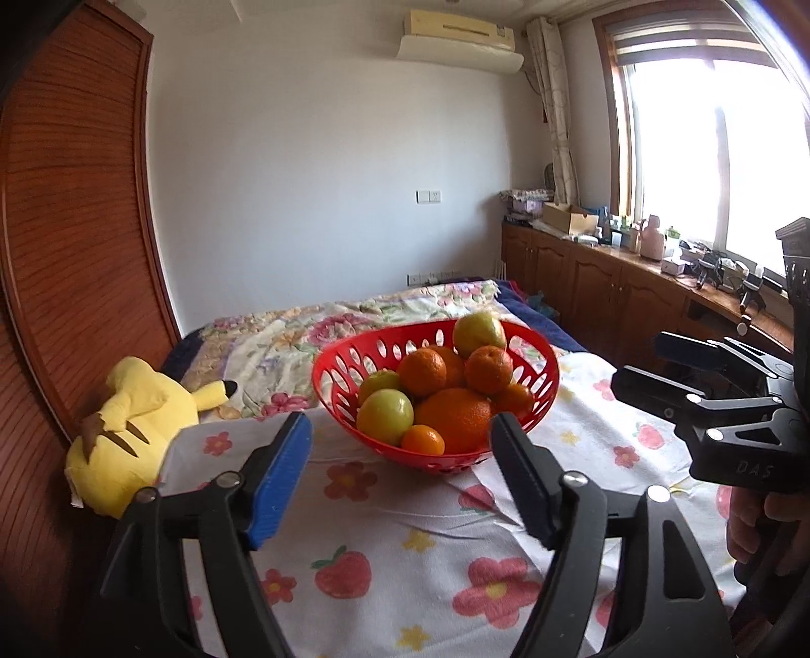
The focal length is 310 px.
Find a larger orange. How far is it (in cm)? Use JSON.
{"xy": [423, 371], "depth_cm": 28.8}
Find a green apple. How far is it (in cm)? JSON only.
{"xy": [386, 414], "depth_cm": 25.2}
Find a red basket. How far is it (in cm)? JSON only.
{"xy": [344, 362], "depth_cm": 34.6}
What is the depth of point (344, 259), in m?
2.021
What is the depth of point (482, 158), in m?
1.895
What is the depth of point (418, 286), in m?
2.235
